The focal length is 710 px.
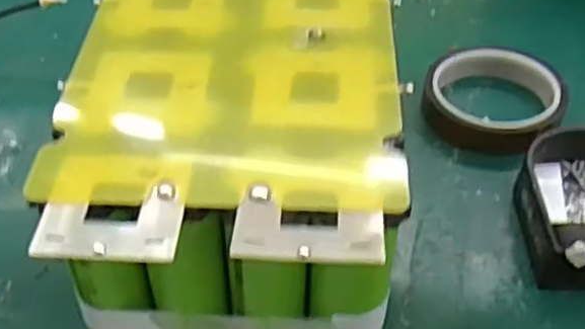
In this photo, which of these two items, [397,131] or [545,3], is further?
[545,3]

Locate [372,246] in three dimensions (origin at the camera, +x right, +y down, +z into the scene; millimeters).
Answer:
(26, 27, 235)

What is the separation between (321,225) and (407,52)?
32.8 cm

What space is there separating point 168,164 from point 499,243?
0.767 ft

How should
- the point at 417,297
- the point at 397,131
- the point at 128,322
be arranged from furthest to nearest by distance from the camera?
the point at 417,297, the point at 128,322, the point at 397,131

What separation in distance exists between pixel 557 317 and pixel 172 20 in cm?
25.0

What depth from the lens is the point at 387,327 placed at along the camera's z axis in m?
0.38

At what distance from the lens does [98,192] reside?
254mm

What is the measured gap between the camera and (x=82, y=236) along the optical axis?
0.789 ft

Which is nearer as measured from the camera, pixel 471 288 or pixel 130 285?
pixel 130 285

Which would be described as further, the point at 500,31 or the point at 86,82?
the point at 500,31

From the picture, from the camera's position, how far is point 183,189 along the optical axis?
0.832ft

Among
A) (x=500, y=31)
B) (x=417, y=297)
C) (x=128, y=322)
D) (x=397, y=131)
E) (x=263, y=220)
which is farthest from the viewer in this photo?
(x=500, y=31)

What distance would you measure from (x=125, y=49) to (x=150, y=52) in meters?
0.01

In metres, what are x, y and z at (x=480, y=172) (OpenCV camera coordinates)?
(0.118, 0.006, 0.462)

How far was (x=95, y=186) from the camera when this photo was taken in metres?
0.26

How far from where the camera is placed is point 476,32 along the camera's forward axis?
570 mm

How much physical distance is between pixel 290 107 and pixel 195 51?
5.9 centimetres

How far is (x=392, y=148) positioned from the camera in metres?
0.27

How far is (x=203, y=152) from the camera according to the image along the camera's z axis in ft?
0.88

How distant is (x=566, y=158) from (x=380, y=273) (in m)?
0.21

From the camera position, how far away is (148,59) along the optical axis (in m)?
0.31

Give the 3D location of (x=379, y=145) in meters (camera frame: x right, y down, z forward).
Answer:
(0.032, -0.007, 0.272)
